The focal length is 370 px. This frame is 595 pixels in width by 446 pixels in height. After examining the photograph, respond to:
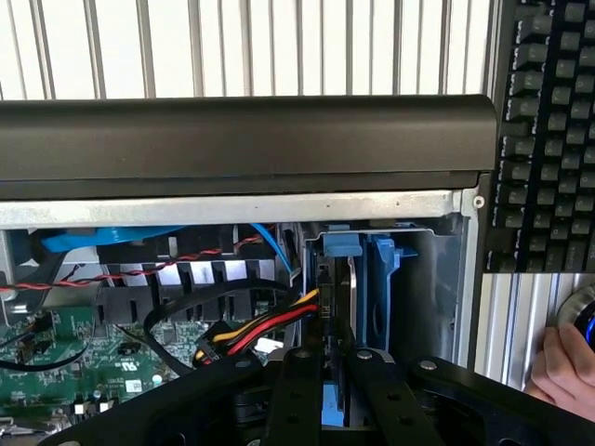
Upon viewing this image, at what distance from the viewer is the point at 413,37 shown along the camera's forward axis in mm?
301

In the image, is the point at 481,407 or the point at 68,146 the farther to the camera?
the point at 68,146

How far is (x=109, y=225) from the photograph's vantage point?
143 mm

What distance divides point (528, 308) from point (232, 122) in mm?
351

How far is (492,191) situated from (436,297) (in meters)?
0.154

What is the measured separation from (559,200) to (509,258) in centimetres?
6.0

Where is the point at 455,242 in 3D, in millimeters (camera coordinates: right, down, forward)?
(72, 7, 167)

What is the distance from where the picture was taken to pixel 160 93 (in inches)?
11.76

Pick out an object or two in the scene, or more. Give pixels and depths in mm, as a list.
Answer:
- keyboard (548, 121): 279 mm
- disk (337, 296): 174 mm

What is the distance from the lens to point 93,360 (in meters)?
0.316

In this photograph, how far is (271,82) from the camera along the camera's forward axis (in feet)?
0.990

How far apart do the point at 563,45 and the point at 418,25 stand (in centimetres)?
10.7

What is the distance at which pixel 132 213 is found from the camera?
0.142 metres

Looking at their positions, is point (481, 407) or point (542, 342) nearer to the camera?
point (481, 407)

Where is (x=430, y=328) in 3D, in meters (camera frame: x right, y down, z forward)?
(0.074, 0.056, 0.202)

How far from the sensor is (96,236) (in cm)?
15.1

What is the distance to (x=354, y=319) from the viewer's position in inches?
7.11

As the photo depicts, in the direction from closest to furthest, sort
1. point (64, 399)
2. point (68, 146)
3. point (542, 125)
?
1. point (68, 146)
2. point (542, 125)
3. point (64, 399)
